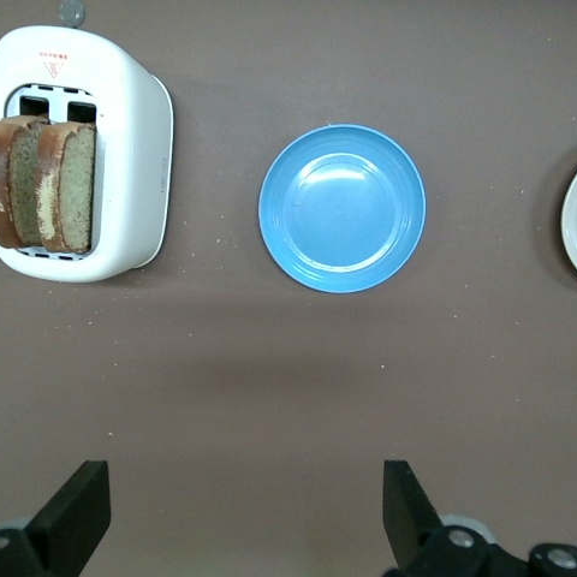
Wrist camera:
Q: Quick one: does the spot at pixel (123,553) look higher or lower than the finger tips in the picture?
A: Lower
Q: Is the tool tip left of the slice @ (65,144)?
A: Nope
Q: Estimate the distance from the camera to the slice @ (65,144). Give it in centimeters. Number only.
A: 35.1
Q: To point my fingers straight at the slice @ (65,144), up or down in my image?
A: up
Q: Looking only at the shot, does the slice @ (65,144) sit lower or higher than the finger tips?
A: Higher
